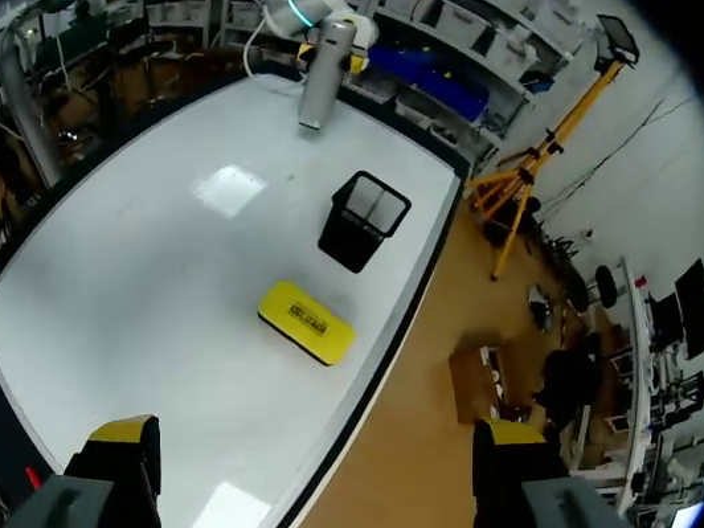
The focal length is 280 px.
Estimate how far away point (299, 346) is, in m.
0.326
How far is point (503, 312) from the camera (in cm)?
146.0
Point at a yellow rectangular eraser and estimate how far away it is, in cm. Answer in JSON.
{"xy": [297, 315], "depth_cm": 31.1}
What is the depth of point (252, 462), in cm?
26.4
